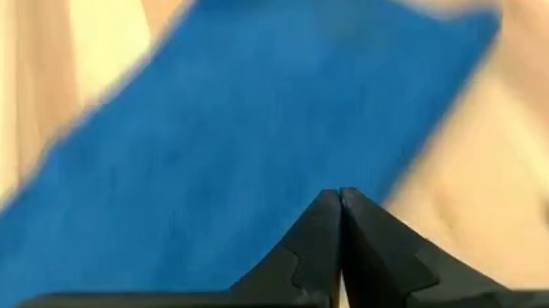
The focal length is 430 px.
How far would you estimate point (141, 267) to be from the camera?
168 millimetres

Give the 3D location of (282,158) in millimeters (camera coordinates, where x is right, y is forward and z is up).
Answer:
(3, 173, -2)

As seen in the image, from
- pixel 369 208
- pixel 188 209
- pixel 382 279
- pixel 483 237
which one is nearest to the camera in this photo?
pixel 382 279

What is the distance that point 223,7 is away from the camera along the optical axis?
0.222m

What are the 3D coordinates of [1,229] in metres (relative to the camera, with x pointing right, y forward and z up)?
(-0.120, 0.195, -0.033)

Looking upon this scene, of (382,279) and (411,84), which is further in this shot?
(411,84)

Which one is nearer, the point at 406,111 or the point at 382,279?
the point at 382,279

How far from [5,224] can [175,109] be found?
0.295 ft

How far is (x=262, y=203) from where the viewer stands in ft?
0.546

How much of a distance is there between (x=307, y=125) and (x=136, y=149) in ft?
0.258

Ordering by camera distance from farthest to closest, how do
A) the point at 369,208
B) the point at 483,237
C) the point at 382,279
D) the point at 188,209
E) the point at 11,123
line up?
1. the point at 11,123
2. the point at 188,209
3. the point at 483,237
4. the point at 369,208
5. the point at 382,279

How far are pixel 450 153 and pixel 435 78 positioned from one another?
3.3cm

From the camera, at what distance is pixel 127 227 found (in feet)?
0.585

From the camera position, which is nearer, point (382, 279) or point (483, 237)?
point (382, 279)

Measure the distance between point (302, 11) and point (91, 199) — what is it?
13.0cm

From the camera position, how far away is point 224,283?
157mm

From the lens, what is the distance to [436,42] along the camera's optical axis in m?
0.177

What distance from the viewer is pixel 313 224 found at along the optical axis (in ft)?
0.272

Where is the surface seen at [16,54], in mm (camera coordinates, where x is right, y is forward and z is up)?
(-149, 251, 58)

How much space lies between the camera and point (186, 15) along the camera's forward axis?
227 mm

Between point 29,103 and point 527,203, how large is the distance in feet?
0.778

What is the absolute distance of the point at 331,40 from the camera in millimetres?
193

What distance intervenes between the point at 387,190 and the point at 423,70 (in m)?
0.055
